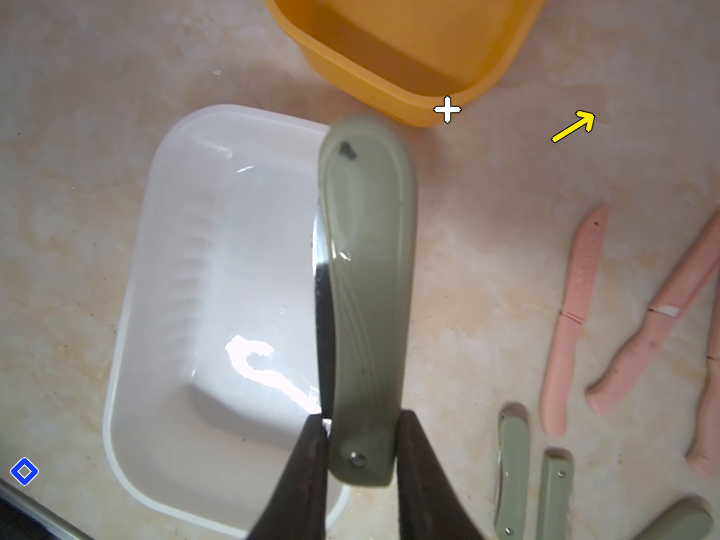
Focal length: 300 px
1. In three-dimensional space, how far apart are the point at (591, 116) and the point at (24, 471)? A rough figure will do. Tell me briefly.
Roughly 0.55 m in a straight line.
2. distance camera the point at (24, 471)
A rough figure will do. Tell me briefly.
Close to 0.26 m.
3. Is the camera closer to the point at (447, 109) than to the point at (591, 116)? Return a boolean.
true
